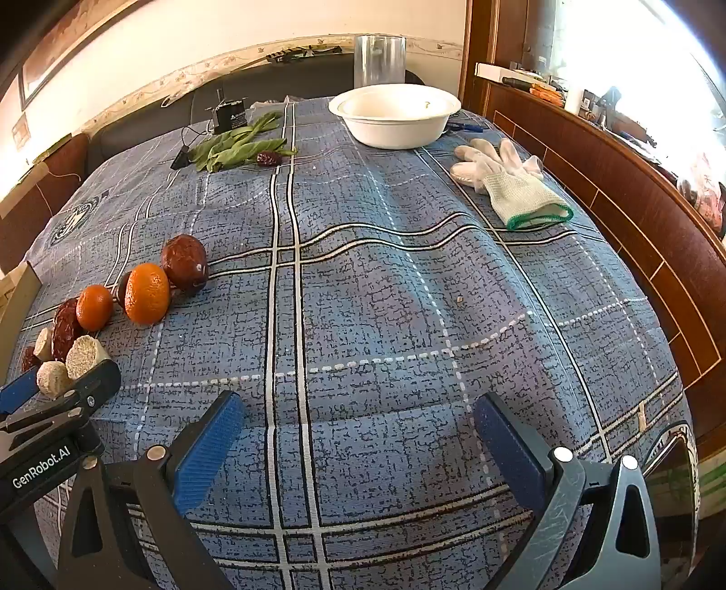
nearer item, the spot at pixel [188, 270] vs the spot at pixel [453, 441]:
the spot at pixel [453, 441]
the spot at pixel [453, 441] ↔ the spot at pixel [473, 474] distance:
1.7 cm
camera range gap the spot at pixel [268, 316] over the spot at pixel [473, 474]:
4.7 cm
the spot at pixel [502, 505] compared to the spot at pixel [284, 299], nearer:
the spot at pixel [502, 505]
the spot at pixel [429, 141] distance from lens:
25.3 cm
